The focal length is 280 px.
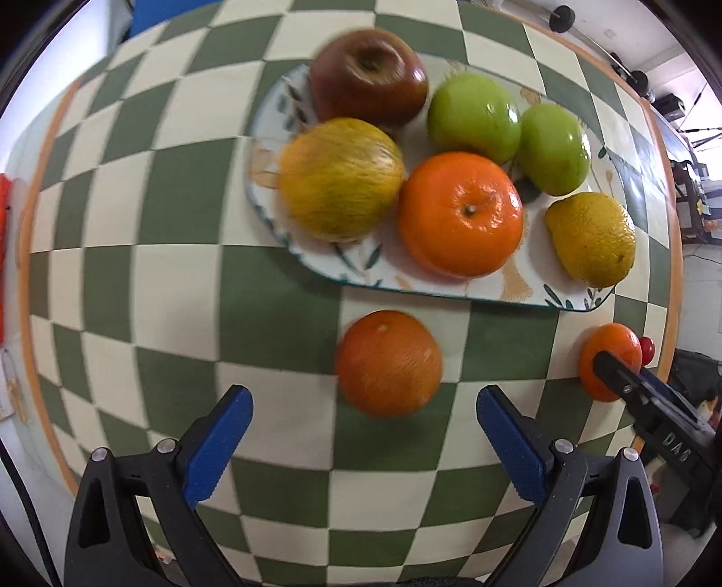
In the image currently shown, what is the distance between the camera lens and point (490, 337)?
16.8cm

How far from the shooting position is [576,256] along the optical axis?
12.3cm

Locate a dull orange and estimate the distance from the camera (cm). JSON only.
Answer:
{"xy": [388, 361], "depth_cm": 11.5}

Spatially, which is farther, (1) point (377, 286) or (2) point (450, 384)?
(2) point (450, 384)

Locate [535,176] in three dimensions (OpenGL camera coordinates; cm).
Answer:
(10.4, 7.8, -12.9)

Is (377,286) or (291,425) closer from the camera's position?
(377,286)

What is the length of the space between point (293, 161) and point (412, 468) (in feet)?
0.67

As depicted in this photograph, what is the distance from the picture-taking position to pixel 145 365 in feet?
0.51

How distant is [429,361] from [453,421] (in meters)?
0.08

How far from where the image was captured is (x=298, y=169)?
9.5 centimetres

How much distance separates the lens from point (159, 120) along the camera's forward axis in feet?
0.45

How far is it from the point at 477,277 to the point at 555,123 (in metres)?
0.11

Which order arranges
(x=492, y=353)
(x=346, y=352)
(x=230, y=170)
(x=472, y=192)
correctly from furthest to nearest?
(x=492, y=353) → (x=230, y=170) → (x=346, y=352) → (x=472, y=192)

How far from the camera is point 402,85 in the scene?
3.67 inches

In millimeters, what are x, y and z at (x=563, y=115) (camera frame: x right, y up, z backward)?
(121, 114, -103)

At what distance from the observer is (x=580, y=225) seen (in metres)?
0.12

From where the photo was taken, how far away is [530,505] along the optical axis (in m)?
0.19

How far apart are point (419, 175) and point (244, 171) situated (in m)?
0.11
